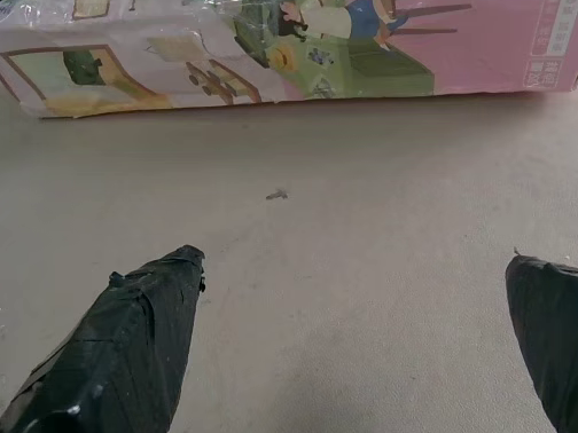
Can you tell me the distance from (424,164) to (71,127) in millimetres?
193

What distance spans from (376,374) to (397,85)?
0.134 meters

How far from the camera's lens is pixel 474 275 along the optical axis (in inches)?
5.79

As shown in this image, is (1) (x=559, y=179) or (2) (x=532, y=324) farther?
(1) (x=559, y=179)

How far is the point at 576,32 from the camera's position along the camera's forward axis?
17.8 centimetres

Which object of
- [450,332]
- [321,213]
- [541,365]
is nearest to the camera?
[541,365]

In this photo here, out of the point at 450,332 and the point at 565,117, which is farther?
the point at 565,117

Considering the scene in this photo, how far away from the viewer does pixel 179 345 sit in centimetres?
8.7

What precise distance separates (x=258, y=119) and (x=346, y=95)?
0.046m

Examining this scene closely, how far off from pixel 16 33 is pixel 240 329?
0.629ft

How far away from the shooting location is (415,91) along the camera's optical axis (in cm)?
20.8

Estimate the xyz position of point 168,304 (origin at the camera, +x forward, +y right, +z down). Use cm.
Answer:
(8.2, -2.2, 1.6)

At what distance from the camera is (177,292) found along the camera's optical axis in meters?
0.087

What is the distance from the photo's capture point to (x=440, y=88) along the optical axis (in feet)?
0.669

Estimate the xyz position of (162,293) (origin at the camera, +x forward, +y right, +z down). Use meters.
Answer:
(0.080, -0.022, 0.014)

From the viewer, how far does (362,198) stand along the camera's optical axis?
0.181 meters

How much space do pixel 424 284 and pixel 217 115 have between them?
14.5cm

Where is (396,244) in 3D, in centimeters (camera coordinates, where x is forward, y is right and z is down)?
(16.2, 3.9, 1.0)

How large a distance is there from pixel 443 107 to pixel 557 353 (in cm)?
15.7

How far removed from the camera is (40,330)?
0.160 metres

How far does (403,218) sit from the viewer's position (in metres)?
0.171

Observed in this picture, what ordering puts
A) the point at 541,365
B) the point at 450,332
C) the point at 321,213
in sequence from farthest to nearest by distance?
the point at 321,213 > the point at 450,332 > the point at 541,365

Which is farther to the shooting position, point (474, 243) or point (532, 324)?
point (474, 243)
